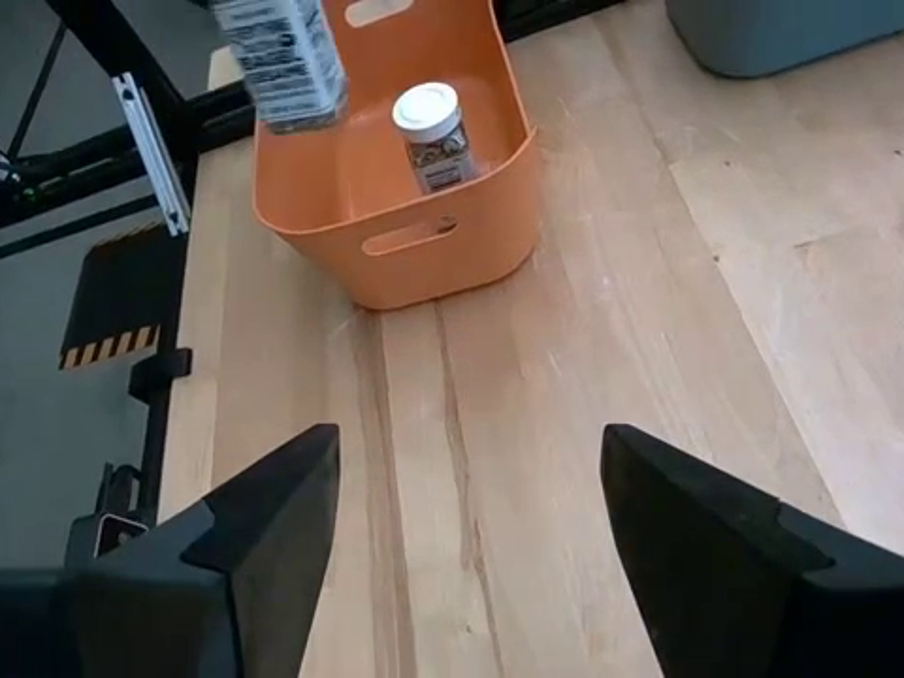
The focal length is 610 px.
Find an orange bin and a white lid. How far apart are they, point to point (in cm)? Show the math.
Orange bin: at (458, 251), depth ≈ 39.7 cm
White lid: at (424, 106), depth ≈ 40.0 cm
Offset in the image plane ≈ 9.8 cm
Depth offset = 40.0 - 39.7 = 0.3 cm
Total distance = sqrt(offset in the image plane^2 + depth offset^2) = sqrt(9.8^2 + 0.3^2) = 9.8 cm
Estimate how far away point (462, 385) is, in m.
0.415
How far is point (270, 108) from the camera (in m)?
0.336
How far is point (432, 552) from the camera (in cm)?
36.4
